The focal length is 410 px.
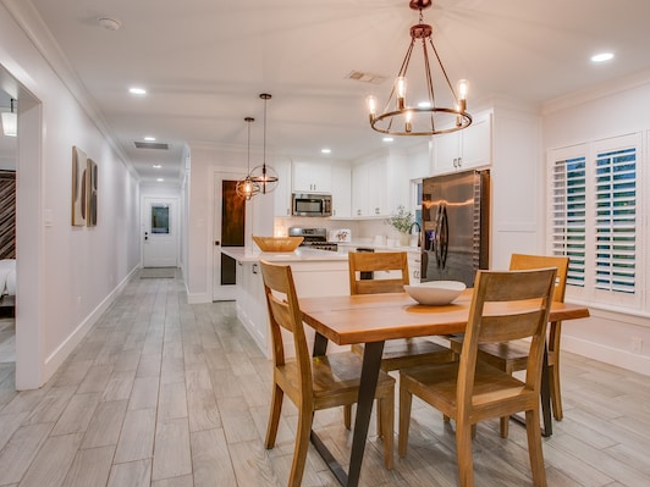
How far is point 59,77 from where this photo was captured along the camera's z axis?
3.41m

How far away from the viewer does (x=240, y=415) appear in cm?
254

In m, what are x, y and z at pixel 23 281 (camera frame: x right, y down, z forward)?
(-2.03, 0.26, 2.93)

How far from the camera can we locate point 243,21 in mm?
2633

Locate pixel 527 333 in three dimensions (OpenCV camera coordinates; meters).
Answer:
(0.83, 0.37, 1.64)

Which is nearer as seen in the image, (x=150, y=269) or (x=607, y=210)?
(x=607, y=210)

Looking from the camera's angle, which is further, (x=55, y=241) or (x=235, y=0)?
(x=55, y=241)

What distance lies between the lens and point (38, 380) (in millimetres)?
2987

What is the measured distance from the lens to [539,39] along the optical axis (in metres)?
2.72

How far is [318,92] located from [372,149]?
8.94ft

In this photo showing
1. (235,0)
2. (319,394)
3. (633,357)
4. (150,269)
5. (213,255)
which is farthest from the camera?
(150,269)

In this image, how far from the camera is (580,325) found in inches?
145

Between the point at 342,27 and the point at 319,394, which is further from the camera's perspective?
the point at 342,27

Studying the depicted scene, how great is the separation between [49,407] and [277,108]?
3269 millimetres

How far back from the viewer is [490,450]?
2066mm

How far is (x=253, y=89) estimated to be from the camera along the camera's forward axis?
3884 millimetres

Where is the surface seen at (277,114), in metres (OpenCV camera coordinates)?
(-0.52, -1.46, 4.68)

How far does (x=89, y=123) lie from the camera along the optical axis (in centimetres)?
460

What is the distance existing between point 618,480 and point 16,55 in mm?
3933

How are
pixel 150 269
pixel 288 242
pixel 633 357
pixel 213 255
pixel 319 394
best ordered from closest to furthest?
pixel 319 394
pixel 633 357
pixel 288 242
pixel 213 255
pixel 150 269

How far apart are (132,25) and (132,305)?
4344 mm

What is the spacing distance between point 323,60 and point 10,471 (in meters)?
3.08

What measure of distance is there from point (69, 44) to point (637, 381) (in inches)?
193
